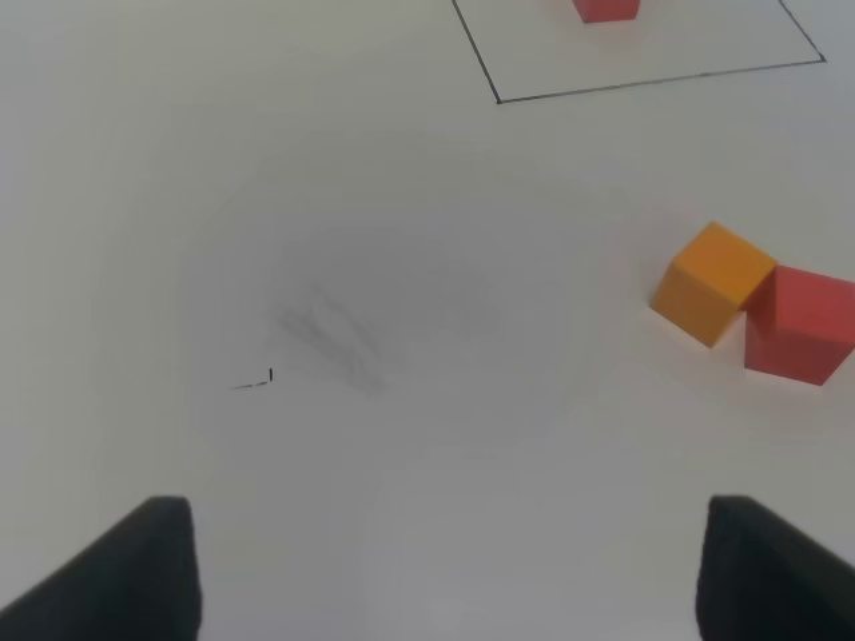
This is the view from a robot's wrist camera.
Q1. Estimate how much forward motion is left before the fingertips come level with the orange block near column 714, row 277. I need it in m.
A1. 0.260 m or so.

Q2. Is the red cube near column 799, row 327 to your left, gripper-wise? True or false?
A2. false

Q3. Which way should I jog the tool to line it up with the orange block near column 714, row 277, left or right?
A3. Right, judging by the image.

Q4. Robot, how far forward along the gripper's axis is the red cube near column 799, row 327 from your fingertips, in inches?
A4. 9.6 in.

